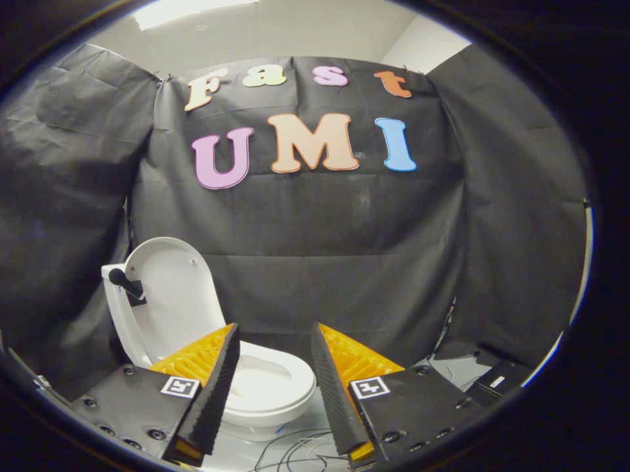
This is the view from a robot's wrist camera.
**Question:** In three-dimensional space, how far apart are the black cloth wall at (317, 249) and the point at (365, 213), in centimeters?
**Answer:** 24.3 centimeters

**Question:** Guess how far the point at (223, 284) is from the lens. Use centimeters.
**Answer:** 80.0 centimeters

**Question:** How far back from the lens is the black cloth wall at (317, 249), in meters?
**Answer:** 0.819 meters

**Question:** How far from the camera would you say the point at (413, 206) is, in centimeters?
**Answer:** 82.4 centimeters

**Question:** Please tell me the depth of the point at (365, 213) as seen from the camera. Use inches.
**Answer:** 32.1 inches

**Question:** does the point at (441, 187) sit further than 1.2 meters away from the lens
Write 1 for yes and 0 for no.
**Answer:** 0

